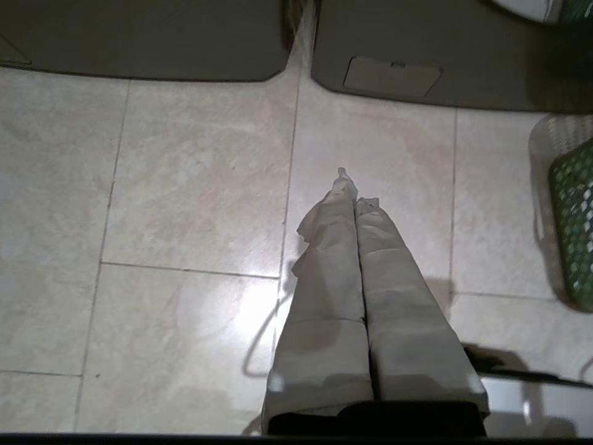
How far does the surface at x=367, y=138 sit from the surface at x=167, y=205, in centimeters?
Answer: around 42.3cm
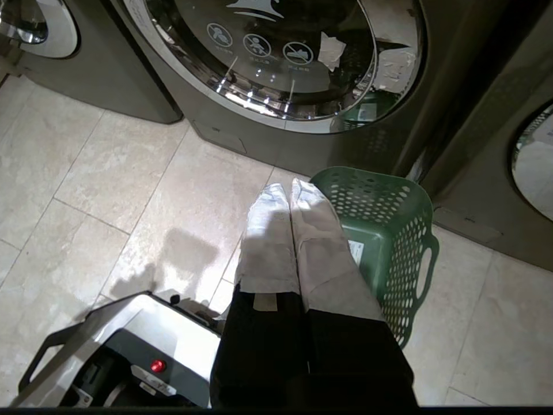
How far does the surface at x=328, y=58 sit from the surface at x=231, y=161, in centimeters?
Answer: around 64.0cm
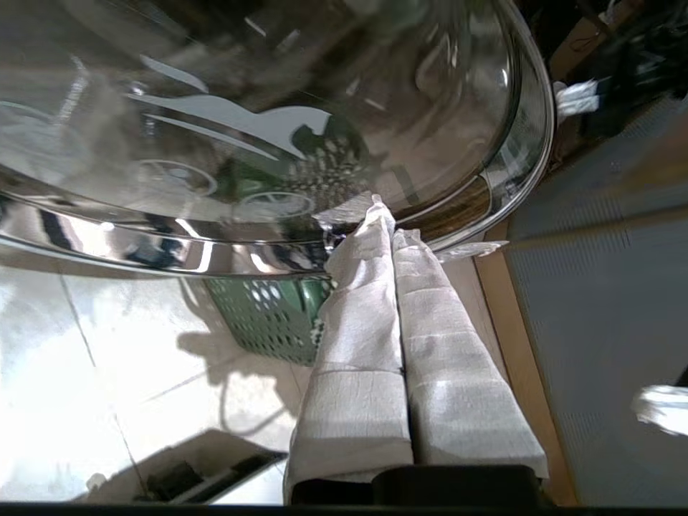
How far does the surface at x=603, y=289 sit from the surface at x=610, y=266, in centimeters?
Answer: around 5.6cm
